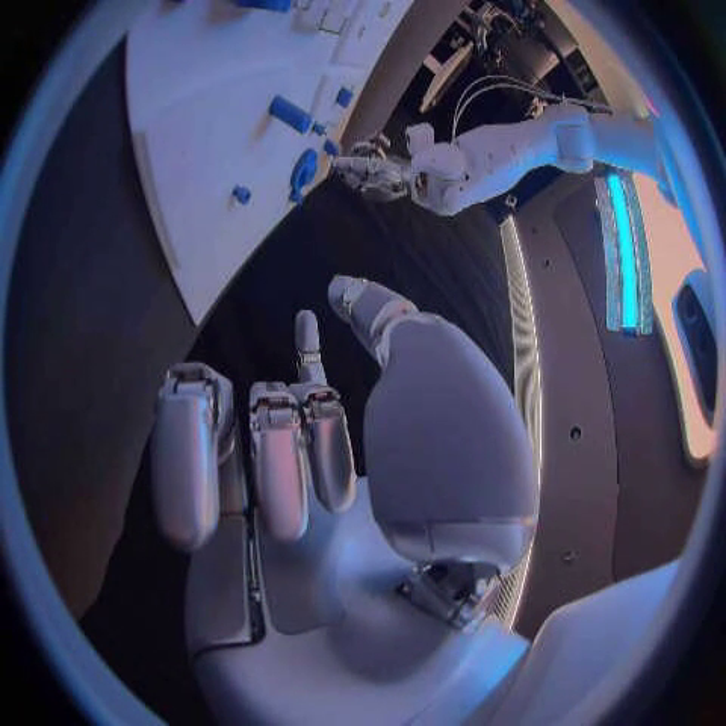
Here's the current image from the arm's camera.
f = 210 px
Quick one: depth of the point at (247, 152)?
13.5 cm, roughly.

